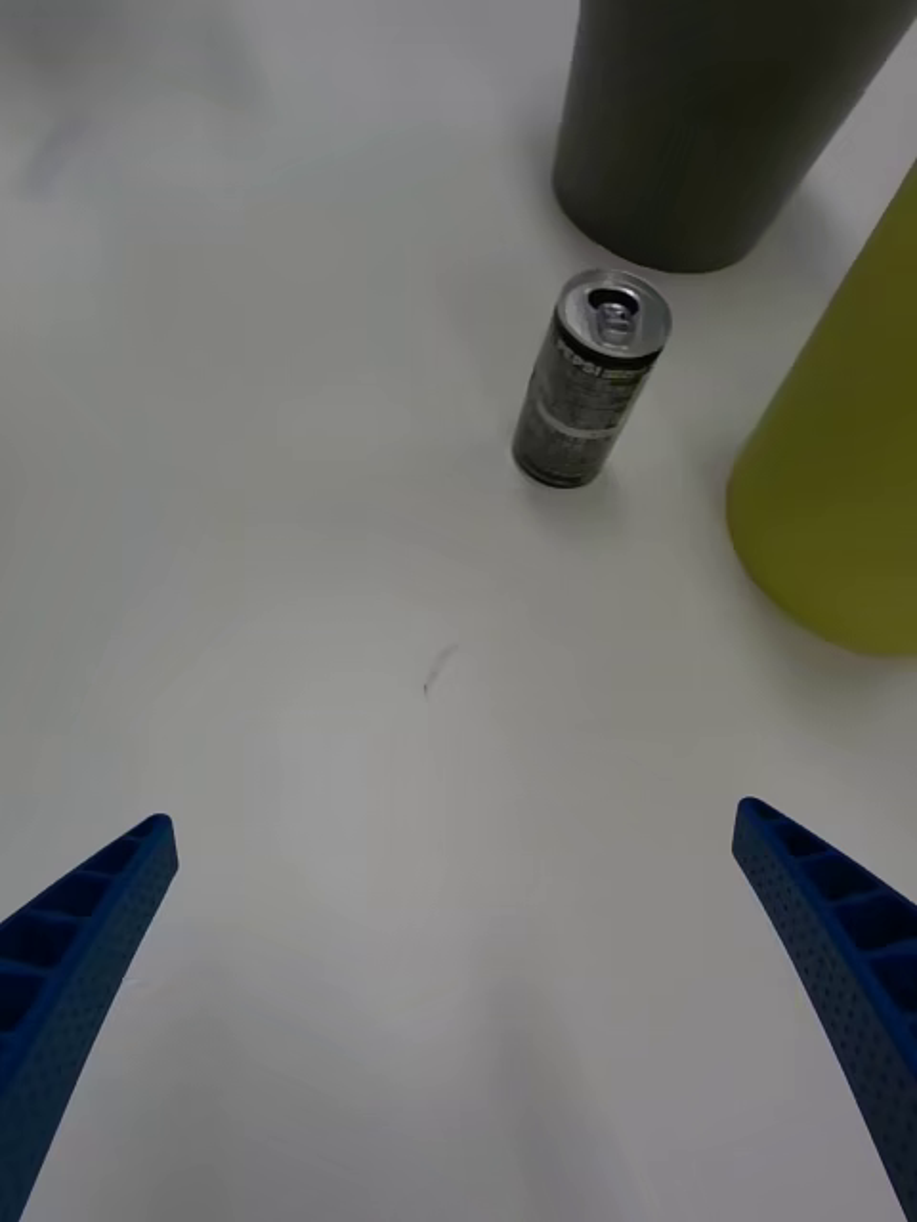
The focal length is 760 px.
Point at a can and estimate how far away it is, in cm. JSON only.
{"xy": [597, 350], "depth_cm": 32.0}
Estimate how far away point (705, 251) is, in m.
0.49
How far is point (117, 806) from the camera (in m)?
0.30
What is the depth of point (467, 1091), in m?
0.28
